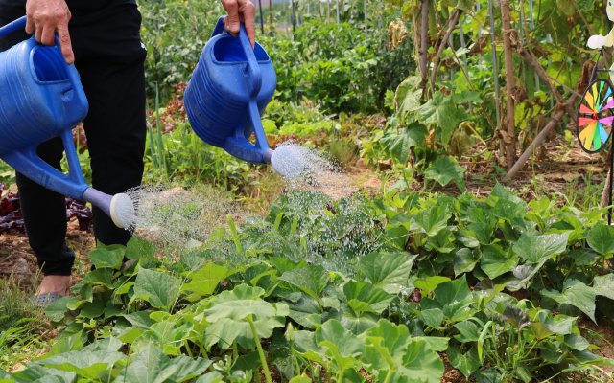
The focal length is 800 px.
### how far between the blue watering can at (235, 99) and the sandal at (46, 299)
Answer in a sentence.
It comes to 0.8 m.

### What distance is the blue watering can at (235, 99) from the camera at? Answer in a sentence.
It's about 2.1 m away.

